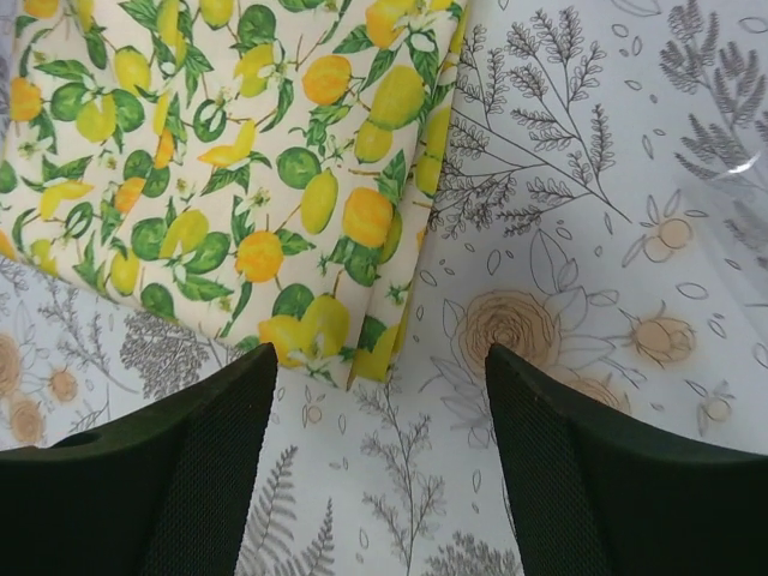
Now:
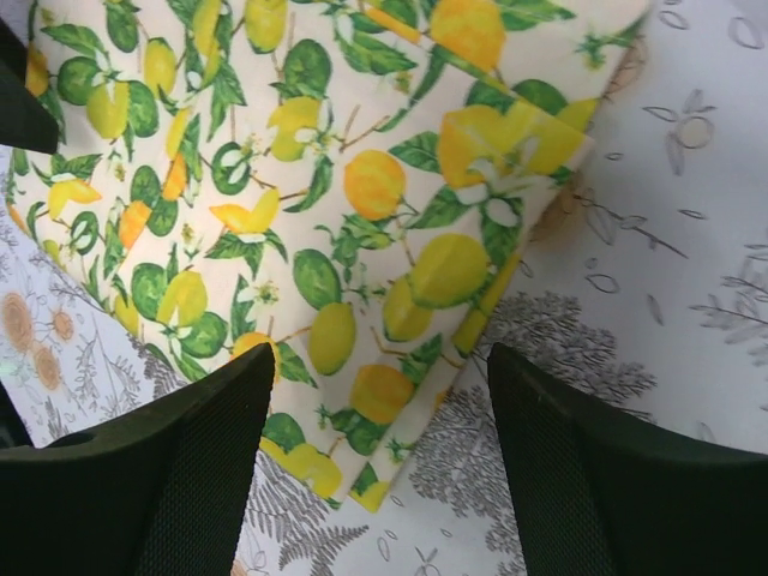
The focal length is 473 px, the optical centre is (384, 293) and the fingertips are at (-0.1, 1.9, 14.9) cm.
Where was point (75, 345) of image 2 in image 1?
[74, 408]
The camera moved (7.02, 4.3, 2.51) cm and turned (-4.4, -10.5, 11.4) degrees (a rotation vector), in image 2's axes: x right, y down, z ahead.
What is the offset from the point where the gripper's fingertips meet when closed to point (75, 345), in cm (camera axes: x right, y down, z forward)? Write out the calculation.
Same point in image 1: (74, 408)
Lens distortion: small
Corrected for the turn = (74, 408) rotated by (4.4, 10.5, -11.4) degrees = (211, 406)
Shift in x = 211 - 75 = 136 px
Pixels from centre = 211 - 384 = -173 px
Depth = (focal length * move right - pixels from centre * move ahead) / shift = (473 * 7.02 - (-173) * 2.51) / 136 = (3320.46 - (-434.23)) / 136 = 3754.69 / 136 = 27.6 cm
Right of the camera ≈ -18.3 cm
Down from the camera ≈ 3.1 cm
From the fingertips = (right, down, depth) - fingertips = (-18.3, 3.1, 27.6) - (-0.1, 1.9, 14.9) = (-18.2, 1.2, 12.7) cm
Would closing now pinch that exact spot? no
